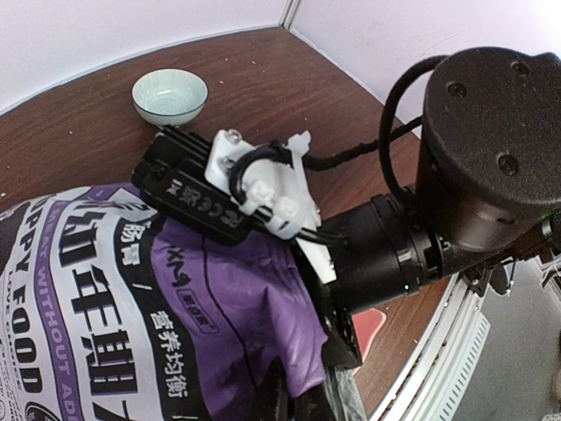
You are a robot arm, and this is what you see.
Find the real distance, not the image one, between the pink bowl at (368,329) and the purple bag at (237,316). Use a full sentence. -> The 3D distance between the pink bowl at (368,329) and the purple bag at (237,316) comes to 24.6 centimetres.
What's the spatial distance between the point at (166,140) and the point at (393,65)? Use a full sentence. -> From the point at (166,140) to the point at (393,65) it is 71.5 centimetres.
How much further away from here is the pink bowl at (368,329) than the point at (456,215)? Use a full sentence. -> The extra depth of the pink bowl at (368,329) over the point at (456,215) is 21.4 centimetres.
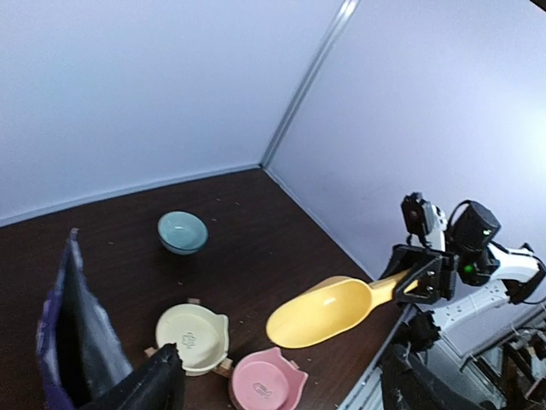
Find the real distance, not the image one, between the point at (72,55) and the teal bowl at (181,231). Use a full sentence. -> The 3D distance between the point at (72,55) and the teal bowl at (181,231) comes to 44.2 centimetres.
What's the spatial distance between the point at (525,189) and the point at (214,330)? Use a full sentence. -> From the point at (525,189) to the point at (214,330) it is 81.5 centimetres.
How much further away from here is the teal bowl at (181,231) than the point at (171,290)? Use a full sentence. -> The extra depth of the teal bowl at (181,231) over the point at (171,290) is 8.5 centimetres.
